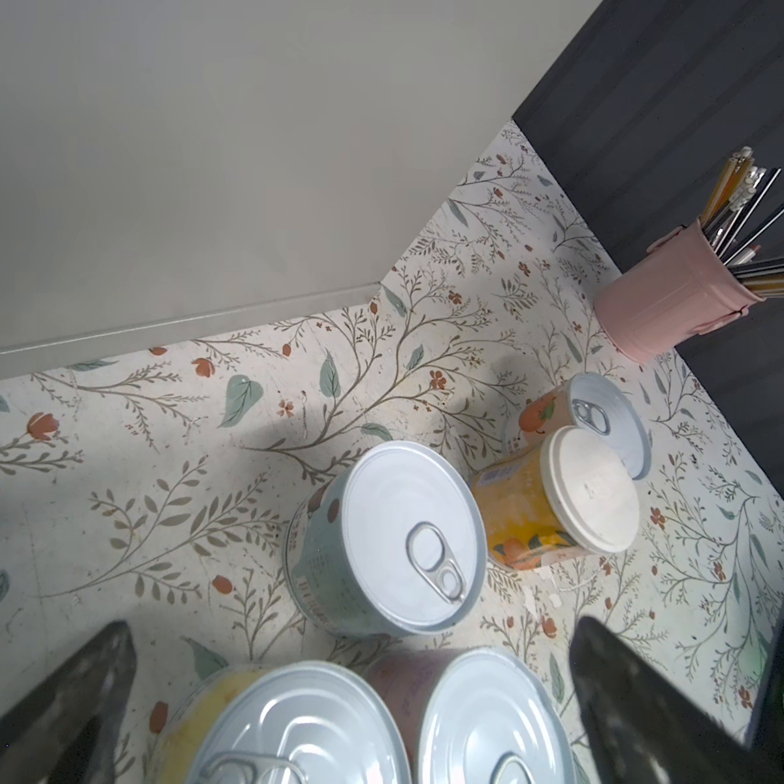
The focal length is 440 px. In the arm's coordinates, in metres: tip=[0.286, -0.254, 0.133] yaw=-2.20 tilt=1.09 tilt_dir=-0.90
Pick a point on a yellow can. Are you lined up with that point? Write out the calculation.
Yellow can: at (556, 499)
Going straight down, the gripper lands at: (217, 666)
Gap right in the picture ~ 0.146 m
Gap up in the picture ~ 0.068 m
Picture right, in the arm's axes = (cos(yaw), sin(yaw)) = (cos(-2.20), sin(-2.20)) = (-0.589, -0.808)
Picture up, in the arm's axes = (-sin(yaw), cos(yaw)) = (0.808, -0.589)
Move = gap right * picture right + gap up * picture up = 0.146 * (-0.589, -0.808) + 0.068 * (0.808, -0.589) = (-0.031, -0.158) m
New position = tip + move = (0.286, -0.254) + (-0.031, -0.158) = (0.255, -0.412) m
Distance to move = sqrt((-0.031)**2 + (-0.158)**2) = 0.161 m
Lined up (within 0.02 m)? 0.161 >= 0.02, so no
